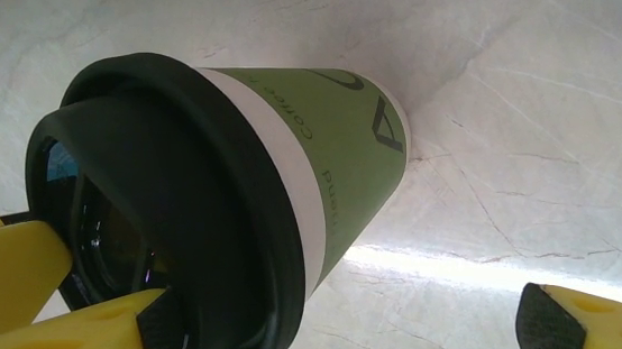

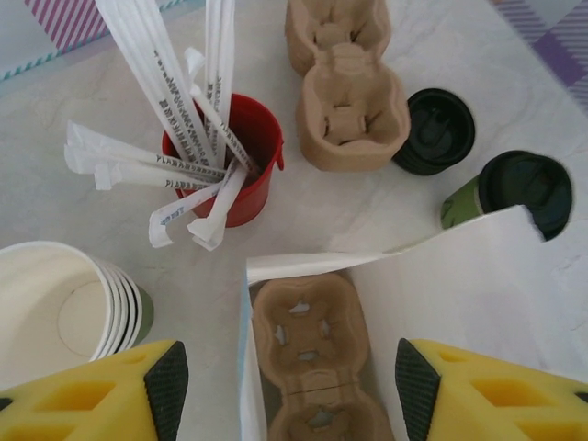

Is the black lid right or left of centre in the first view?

left

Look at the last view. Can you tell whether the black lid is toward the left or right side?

right

